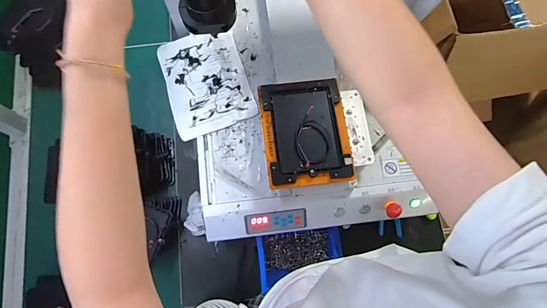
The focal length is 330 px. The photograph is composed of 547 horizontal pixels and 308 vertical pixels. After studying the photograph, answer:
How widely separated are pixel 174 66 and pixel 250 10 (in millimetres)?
212

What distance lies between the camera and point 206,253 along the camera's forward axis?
29.64 inches

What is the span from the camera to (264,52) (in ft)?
2.368

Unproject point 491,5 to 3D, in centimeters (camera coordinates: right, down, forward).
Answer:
(69.4, -47.2, 107.7)

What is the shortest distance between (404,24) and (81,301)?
1.112 ft

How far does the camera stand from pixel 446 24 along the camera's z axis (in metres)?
0.737

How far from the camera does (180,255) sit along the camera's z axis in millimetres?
754

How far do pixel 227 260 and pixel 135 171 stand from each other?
0.499 meters

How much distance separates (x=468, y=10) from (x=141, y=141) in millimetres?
1133

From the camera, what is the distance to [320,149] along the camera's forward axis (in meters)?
0.596

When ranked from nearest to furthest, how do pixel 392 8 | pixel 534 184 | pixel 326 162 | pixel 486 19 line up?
1. pixel 534 184
2. pixel 392 8
3. pixel 326 162
4. pixel 486 19

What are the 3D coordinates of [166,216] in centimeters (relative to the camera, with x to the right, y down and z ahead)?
(-22.5, 13.1, 70.1)

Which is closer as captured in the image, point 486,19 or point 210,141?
point 210,141

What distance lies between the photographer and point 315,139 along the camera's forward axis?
60.2cm

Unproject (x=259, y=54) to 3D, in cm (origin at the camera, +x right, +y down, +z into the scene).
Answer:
(-3.0, -21.4, 72.0)

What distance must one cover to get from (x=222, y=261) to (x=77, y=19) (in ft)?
1.999

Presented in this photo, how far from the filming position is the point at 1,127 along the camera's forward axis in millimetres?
746

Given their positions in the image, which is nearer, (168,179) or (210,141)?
(210,141)

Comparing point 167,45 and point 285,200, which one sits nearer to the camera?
point 285,200

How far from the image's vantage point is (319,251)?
0.748 m

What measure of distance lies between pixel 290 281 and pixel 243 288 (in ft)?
0.521

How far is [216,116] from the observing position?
2.199ft

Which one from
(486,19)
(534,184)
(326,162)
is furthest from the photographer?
(486,19)
